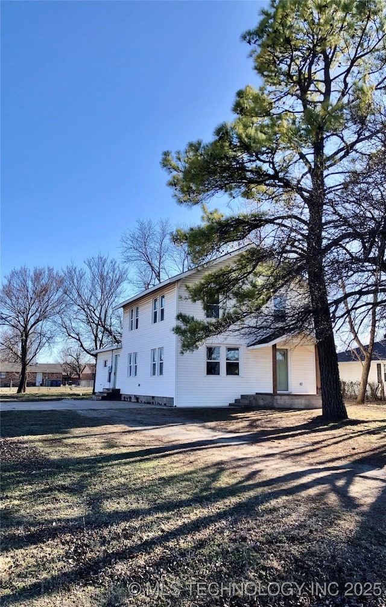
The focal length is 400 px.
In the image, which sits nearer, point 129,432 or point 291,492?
point 291,492

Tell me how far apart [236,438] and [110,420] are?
4482mm

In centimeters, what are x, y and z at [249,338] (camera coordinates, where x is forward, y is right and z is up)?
(1872, 265, -166)

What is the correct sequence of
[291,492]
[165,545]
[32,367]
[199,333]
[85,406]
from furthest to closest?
[32,367] → [85,406] → [199,333] → [291,492] → [165,545]

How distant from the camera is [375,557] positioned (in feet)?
10.2

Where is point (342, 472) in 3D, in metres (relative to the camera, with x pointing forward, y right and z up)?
(6.17, 2.31, -2.62)

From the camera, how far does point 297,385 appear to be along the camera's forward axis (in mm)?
19156

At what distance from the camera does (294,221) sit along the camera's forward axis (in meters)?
10.2

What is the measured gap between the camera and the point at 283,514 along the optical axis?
12.9 feet

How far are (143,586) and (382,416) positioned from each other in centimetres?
1302

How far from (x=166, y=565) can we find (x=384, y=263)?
23.5 ft

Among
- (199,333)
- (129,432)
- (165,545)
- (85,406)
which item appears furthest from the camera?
(85,406)

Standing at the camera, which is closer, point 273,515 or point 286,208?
point 273,515

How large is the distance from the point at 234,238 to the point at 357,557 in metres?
9.00

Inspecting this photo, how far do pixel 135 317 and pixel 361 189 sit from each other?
677 inches

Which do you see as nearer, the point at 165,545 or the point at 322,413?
the point at 165,545

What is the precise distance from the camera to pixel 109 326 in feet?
121

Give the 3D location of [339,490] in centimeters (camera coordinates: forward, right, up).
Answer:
(507, 186, -239)

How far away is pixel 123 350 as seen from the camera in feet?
80.5

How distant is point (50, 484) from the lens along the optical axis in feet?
15.8

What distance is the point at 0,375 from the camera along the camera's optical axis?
206 feet

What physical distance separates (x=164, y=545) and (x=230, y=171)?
889cm

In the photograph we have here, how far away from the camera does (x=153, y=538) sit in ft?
10.9
